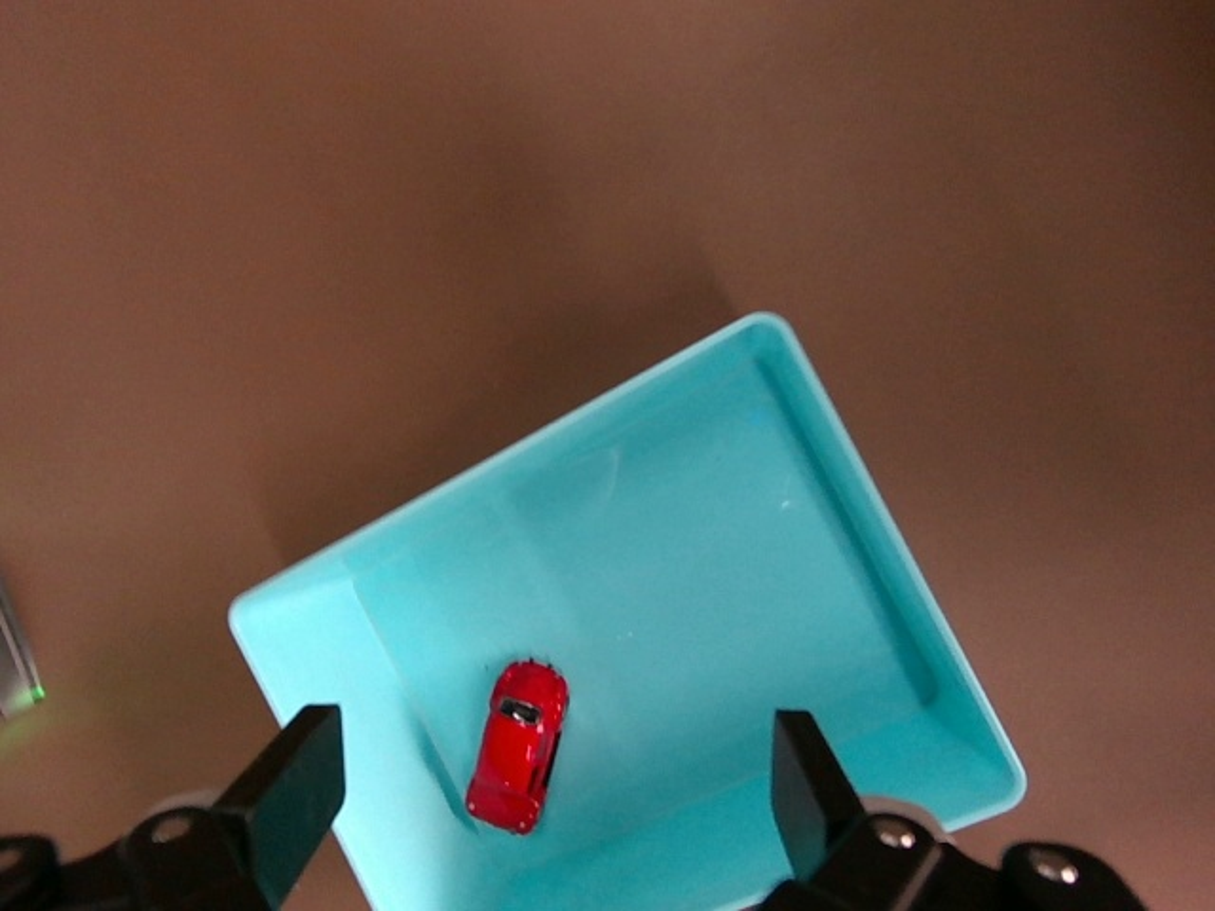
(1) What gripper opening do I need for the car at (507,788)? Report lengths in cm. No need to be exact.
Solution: About 4 cm across.
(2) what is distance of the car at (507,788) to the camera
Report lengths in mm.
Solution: Looks like 429 mm.
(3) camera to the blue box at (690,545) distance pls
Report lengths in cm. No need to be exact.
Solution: Estimated at 44 cm.
